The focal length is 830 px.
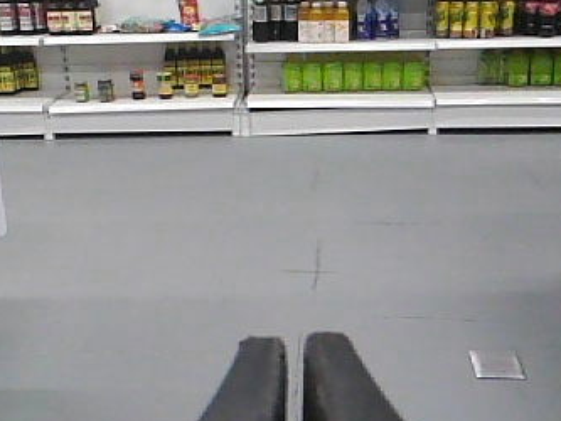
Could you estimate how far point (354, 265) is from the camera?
8.300ft

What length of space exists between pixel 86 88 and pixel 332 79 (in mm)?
1198

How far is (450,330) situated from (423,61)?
7.221ft

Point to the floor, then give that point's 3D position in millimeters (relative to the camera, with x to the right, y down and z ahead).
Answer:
(172, 285), at (-315, 218, 2433)

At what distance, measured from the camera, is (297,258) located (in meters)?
2.595

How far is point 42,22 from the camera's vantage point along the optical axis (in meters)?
3.966

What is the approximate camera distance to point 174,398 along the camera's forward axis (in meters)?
1.876

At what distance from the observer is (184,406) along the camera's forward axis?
1.839 metres

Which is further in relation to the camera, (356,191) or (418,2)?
(418,2)

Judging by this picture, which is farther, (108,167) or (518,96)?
(518,96)

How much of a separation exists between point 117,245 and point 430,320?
109.3 cm

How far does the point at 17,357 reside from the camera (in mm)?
2064

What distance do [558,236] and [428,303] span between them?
0.673 meters

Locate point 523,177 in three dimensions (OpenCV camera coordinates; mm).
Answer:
(956, -130, 3282)

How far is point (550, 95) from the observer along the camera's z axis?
393.1 centimetres

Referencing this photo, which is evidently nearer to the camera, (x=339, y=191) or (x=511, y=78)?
(x=339, y=191)

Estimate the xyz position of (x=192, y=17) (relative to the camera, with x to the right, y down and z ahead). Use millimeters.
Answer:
(-434, -954, 4093)

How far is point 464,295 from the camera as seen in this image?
2.316 meters
